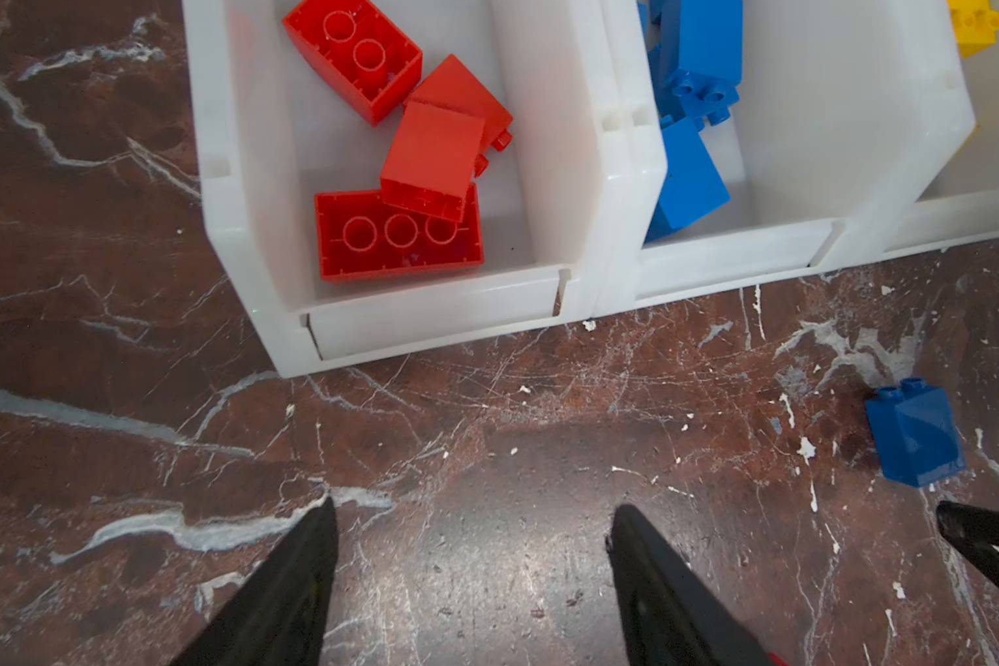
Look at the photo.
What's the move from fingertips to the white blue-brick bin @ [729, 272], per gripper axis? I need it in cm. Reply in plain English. Using the gripper's own axes, the move from the fingertips to the white blue-brick bin @ [729, 272] is 10.7 centimeters right, 0.8 centimeters up and 10.2 centimeters forward.
